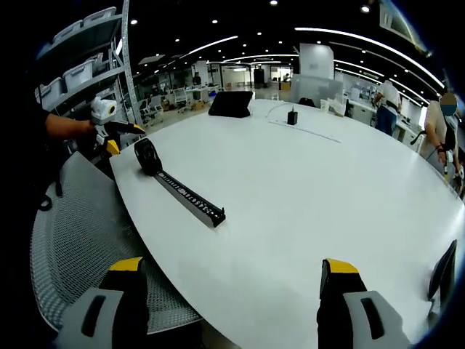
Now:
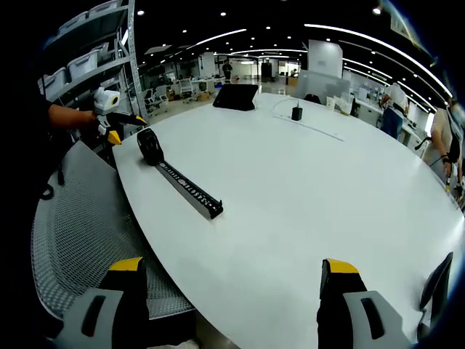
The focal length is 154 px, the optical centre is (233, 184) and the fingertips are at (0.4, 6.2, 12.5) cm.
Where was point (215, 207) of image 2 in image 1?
[217, 215]
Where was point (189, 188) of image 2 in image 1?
[190, 197]
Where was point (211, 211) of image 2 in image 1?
[213, 219]
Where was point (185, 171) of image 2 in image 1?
[184, 180]
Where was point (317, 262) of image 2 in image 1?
[317, 263]
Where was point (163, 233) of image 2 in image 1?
[164, 243]
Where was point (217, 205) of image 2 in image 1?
[219, 213]
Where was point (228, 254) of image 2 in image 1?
[232, 261]
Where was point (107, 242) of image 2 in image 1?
[107, 254]
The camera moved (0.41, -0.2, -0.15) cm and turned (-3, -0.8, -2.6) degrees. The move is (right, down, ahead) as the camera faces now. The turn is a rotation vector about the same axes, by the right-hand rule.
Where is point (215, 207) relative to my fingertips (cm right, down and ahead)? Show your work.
In image 1: (217, 215)
Lens distortion: small
With the camera's turn undone = (217, 215) rotated by (3, 0.8, 2.6) degrees = (218, 206)
Parallax in x = 218 - 215 = 3 px, too small to triangulate
Depth ~ 22.3 cm
Right of the camera = (x - centre x) * depth / focal length = (215 - 233) * 22.3 / 154 = -2.6 cm
Down from the camera = (y - centre y) * depth / focal length = (207 - 184) * 22.3 / 154 = 3.3 cm
From the fingertips = (right, down, depth) - fingertips = (-2.6, 3.3, 22.3) - (0.4, 6.2, 12.5) = (-3.0, -2.9, 9.8) cm
Is that point where the fingertips would close? no
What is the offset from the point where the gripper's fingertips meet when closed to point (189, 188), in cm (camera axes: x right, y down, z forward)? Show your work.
In image 1: (190, 197)
Lens distortion: small
With the camera's turn undone = (190, 197) rotated by (3, 0.8, 2.6) degrees = (192, 187)
Parallax in x = 192 - 189 = 3 px, too small to triangulate
Depth ~ 25.9 cm
Right of the camera ~ -7.6 cm
Down from the camera ~ 0.8 cm
From the fingertips = (right, down, depth) - fingertips = (-7.6, 0.8, 25.9) - (0.4, 6.2, 12.5) = (-8.0, -5.4, 13.4) cm
Is that point where the fingertips would close? no
